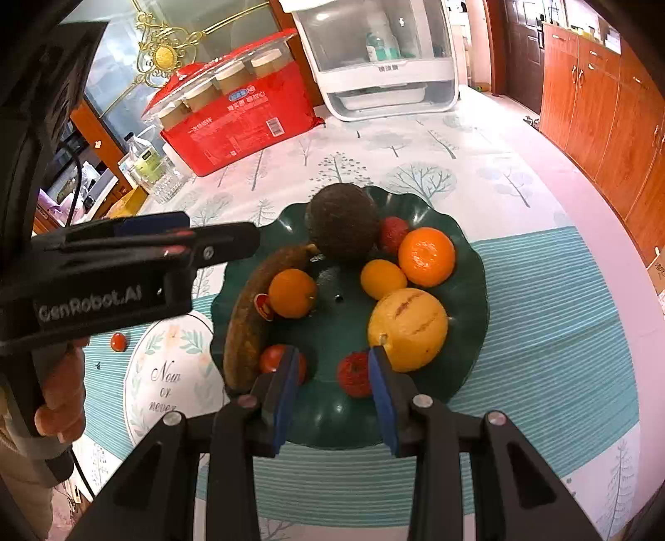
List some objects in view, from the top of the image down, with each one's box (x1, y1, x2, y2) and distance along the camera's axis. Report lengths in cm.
- red plastic package: [143, 29, 323, 176]; 34.5 cm
- clear glass cup: [149, 157, 190, 204]; 46.9 cm
- dark brown avocado: [305, 183, 380, 263]; 18.6 cm
- dark green bowl: [210, 186, 489, 449]; 16.4 cm
- red tomato: [379, 216, 409, 255]; 20.4 cm
- orange fruit: [398, 227, 456, 287]; 17.7 cm
- brown banana: [223, 244, 318, 393]; 18.7 cm
- orange fruit: [360, 259, 407, 300]; 18.6 cm
- orange fruit: [268, 268, 317, 319]; 19.4 cm
- orange fruit: [367, 288, 448, 372]; 14.0 cm
- white oval placemat: [123, 311, 228, 446]; 24.0 cm
- red tomato: [110, 333, 128, 352]; 26.7 cm
- red tomato: [260, 344, 307, 385]; 18.0 cm
- red tomato: [337, 351, 372, 398]; 16.0 cm

